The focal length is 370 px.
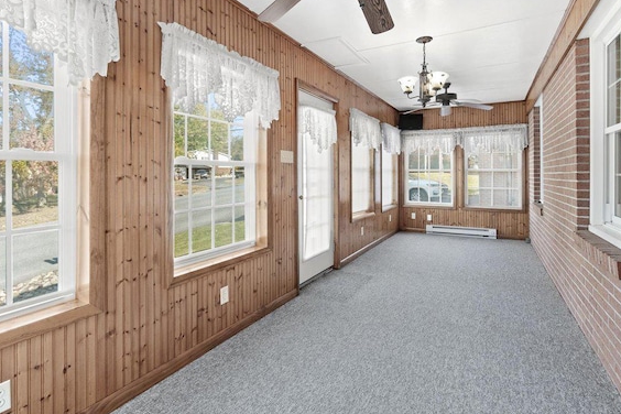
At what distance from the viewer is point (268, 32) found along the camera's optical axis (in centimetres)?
339

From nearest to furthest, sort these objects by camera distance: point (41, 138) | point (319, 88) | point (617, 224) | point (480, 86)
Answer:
point (41, 138), point (617, 224), point (319, 88), point (480, 86)

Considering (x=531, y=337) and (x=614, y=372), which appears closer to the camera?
(x=614, y=372)

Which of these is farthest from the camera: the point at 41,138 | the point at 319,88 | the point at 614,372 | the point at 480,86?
the point at 480,86

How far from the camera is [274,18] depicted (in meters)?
2.17

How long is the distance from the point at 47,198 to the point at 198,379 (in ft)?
4.50

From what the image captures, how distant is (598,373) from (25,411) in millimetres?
3171

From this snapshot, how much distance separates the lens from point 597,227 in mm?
2958

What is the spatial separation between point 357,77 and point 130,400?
4.71m

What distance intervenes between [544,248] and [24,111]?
5.62 metres

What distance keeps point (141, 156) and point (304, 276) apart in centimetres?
250

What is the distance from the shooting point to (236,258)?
299 cm

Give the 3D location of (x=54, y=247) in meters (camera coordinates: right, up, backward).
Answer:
(-1.31, -0.21, -1.86)

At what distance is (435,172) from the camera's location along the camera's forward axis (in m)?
7.91

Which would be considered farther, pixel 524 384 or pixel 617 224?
pixel 617 224

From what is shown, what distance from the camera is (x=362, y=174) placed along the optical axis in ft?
20.0

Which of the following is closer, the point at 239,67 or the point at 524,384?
the point at 524,384

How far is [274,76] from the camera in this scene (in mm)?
3330

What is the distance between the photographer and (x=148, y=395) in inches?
84.1

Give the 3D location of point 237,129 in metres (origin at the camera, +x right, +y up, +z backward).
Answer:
(-0.63, 0.67, -3.15)

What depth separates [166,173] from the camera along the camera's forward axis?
7.70 ft

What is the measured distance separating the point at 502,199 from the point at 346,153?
13.2 ft

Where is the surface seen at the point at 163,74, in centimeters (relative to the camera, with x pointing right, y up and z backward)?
(-91, 82, -225)
